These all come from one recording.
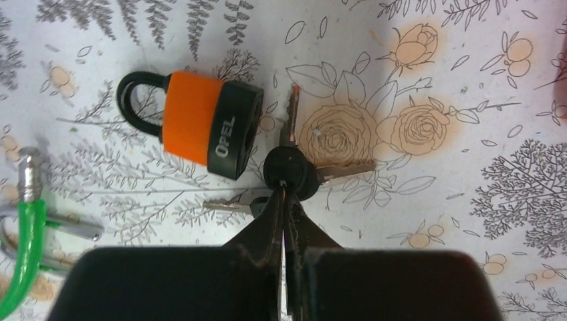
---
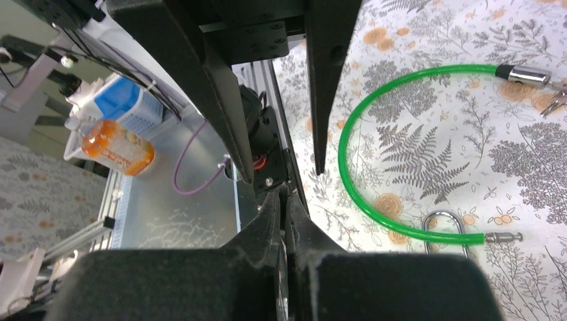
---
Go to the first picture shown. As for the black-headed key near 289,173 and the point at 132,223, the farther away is the point at 132,223.
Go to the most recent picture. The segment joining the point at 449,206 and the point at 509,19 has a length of 32.3 centimeters.
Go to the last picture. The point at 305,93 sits 60.1 centimeters from the camera.
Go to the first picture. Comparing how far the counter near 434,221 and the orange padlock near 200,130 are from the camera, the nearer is the orange padlock.
